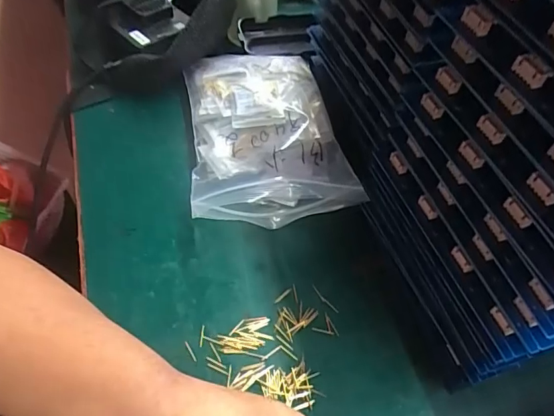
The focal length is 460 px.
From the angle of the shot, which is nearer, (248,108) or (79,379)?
(79,379)

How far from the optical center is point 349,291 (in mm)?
356

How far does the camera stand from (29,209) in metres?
0.944

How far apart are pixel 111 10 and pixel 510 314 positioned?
1.763ft

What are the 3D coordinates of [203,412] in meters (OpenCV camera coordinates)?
(-0.037, 0.103, 0.230)

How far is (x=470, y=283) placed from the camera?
0.902 ft

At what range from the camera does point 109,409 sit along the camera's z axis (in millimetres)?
240

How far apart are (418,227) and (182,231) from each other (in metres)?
0.191

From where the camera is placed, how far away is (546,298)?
22.7 centimetres

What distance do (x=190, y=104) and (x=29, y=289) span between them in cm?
24.2

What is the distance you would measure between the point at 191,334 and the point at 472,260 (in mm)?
197

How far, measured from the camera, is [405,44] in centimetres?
32.6

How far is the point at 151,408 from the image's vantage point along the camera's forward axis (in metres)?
0.232

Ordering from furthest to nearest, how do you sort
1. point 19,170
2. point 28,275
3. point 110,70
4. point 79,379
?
1. point 19,170
2. point 110,70
3. point 28,275
4. point 79,379

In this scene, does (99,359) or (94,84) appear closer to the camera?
(99,359)

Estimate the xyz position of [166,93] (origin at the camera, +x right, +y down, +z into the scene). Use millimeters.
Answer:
(-119, -123, 494)

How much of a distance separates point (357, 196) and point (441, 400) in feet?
0.537

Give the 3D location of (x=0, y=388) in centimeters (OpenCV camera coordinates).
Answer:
(-16.9, 11.0, 28.0)

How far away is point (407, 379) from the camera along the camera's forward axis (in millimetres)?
318

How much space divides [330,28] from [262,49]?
98mm

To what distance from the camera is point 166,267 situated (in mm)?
366

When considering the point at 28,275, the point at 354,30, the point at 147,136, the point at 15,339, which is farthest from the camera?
the point at 147,136

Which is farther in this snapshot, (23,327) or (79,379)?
(23,327)
